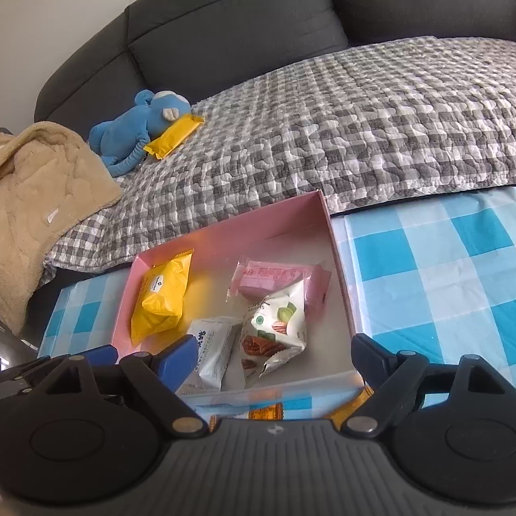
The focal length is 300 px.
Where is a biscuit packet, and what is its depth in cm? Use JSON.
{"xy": [273, 335], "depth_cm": 21.1}
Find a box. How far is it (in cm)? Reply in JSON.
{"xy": [291, 230], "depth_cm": 33.9}
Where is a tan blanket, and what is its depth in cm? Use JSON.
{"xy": [30, 185], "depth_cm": 56.7}
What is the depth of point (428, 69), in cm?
35.9
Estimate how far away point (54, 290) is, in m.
0.54
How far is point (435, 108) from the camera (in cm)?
28.3
